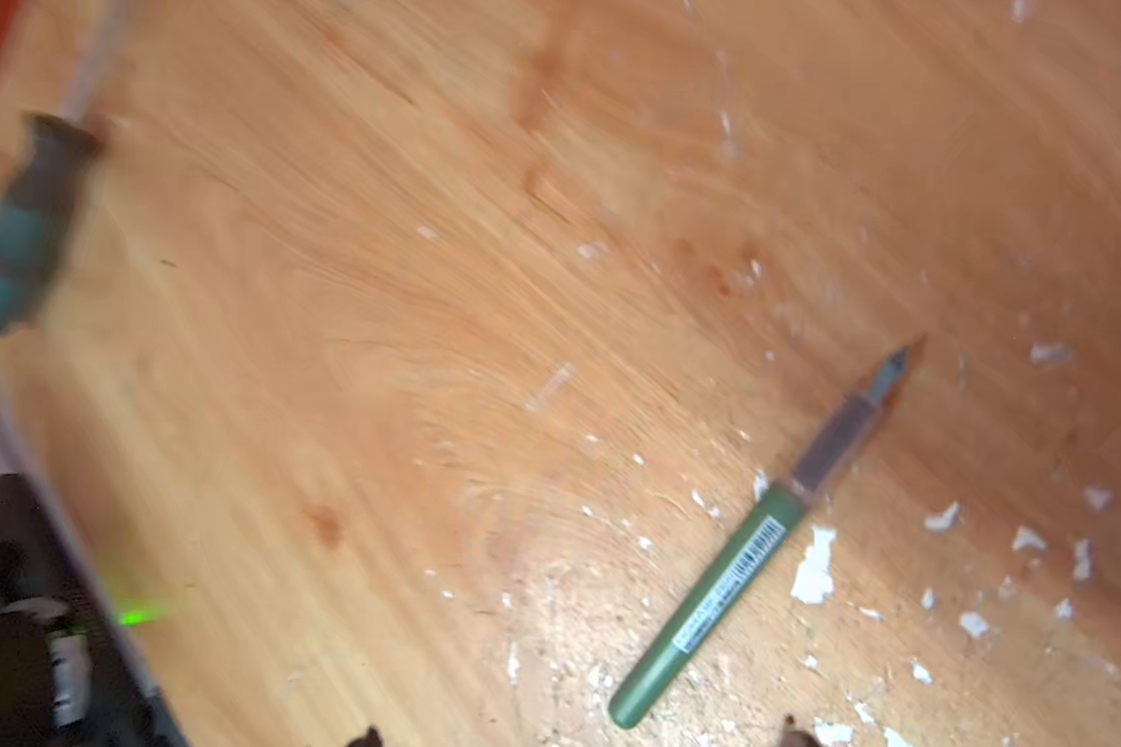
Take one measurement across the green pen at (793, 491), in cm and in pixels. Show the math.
Physical size ≈ 12.7 cm
Edges: (611, 717), (913, 343)
Size in the image = √((913 − 611)² + (717 − 343)²) = 481 px
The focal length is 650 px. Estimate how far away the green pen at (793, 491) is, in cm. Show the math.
Distance = focal length × physical size / size in the image = 650 × 12.7 / 481 = 17.2 cm
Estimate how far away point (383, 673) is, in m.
0.235
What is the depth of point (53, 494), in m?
0.330
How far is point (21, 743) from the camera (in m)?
0.272
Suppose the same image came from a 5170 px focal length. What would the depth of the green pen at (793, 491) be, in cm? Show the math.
Distance = focal length × physical size / size in the image = 5170 × 12.7 / 481 = 136.5 cm
